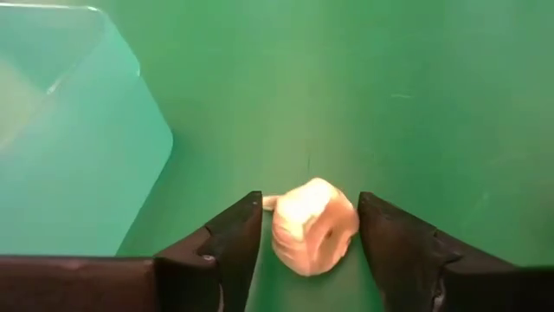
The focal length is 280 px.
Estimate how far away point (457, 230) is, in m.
0.104
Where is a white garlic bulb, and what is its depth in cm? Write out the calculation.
Pixel: (313, 230)
Edge pixels: (299, 187), (330, 270)
Size in pixels = sqrt((330 - 299)**2 + (270 - 187)**2) = 89 px
True size ~ 3.2 cm
Distance from the camera = focal length * true size / size in pixels = 280 * 3.2 / 89 = 10.1 cm
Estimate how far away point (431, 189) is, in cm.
11.4
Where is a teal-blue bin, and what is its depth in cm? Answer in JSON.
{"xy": [70, 138], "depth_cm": 8.9}
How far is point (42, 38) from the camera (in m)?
0.124
